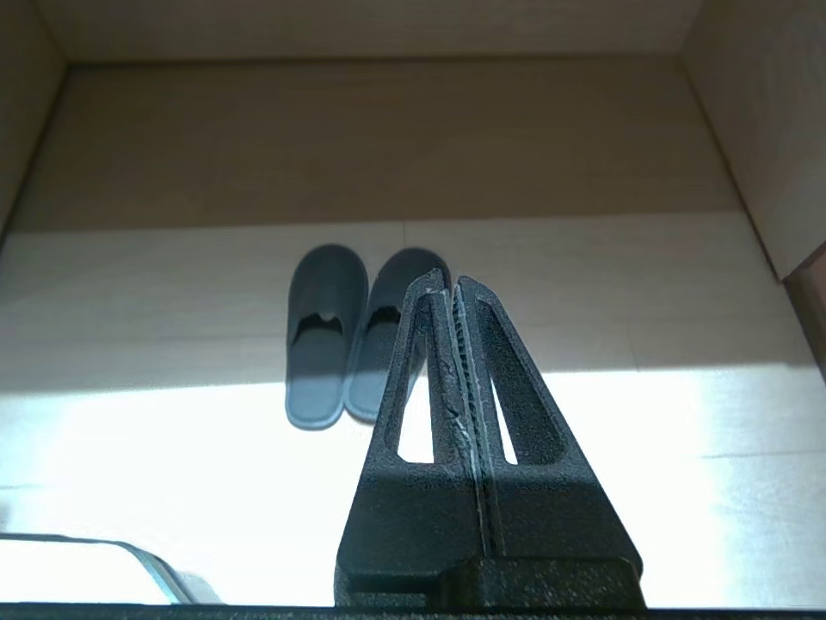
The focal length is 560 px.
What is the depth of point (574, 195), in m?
0.891
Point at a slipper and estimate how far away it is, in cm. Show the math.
Location: (329, 274)
Edges: (299, 427), (338, 245)
Size in pixels = sqrt((338 - 299)^2 + (427 - 245)^2) = 186 px
True size ≈ 26.5 cm
Depth = focal length * true size / size in pixels = 560 * 26.5 / 186 = 79.8 cm
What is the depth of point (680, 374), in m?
0.745
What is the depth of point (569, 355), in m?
0.759
